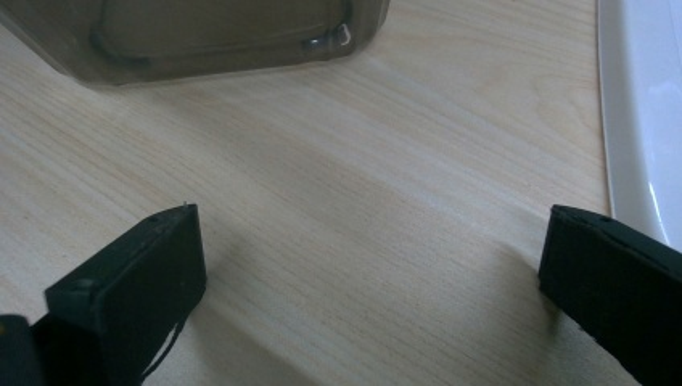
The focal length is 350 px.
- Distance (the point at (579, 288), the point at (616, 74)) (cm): 9.4
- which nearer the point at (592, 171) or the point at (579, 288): point at (579, 288)
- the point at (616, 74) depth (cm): 12.4
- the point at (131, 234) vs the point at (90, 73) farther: point at (90, 73)
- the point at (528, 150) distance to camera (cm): 11.6
